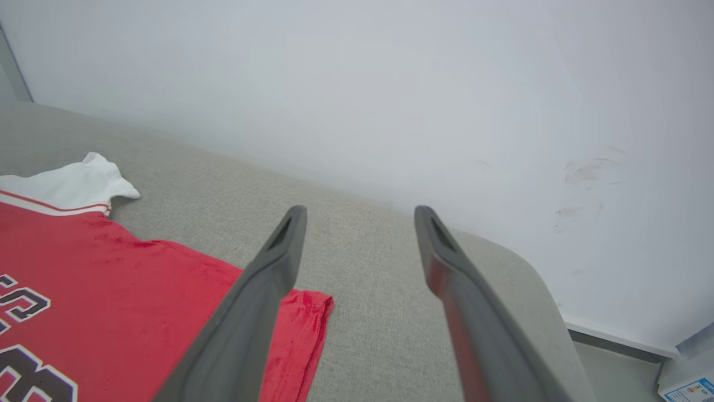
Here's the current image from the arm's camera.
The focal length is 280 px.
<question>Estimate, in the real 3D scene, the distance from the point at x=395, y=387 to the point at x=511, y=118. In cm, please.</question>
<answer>46.1 centimeters</answer>
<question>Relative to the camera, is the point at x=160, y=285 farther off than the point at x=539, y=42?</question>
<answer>No</answer>
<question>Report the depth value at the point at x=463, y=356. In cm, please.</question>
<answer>6.6 centimeters</answer>
